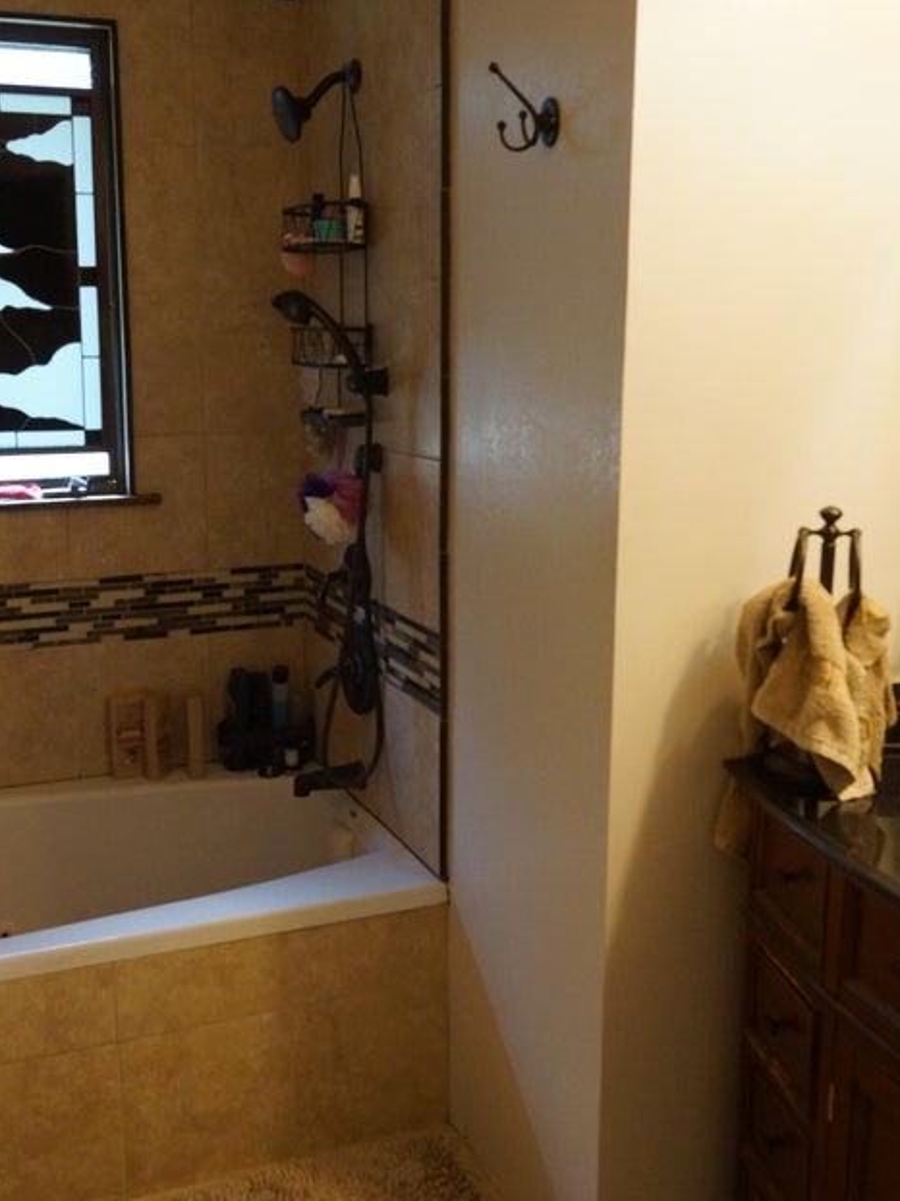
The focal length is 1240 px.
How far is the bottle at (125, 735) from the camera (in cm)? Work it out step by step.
Endpoints: (125, 692), (127, 778)
True size ≈ 20.4 cm
Size in pixels = √((127 − 125)² + (778 − 692)²) = 86 px
Depth = focal length × true size ÷ size in pixels = 1240 × 20.4 ÷ 86 = 294.1 cm
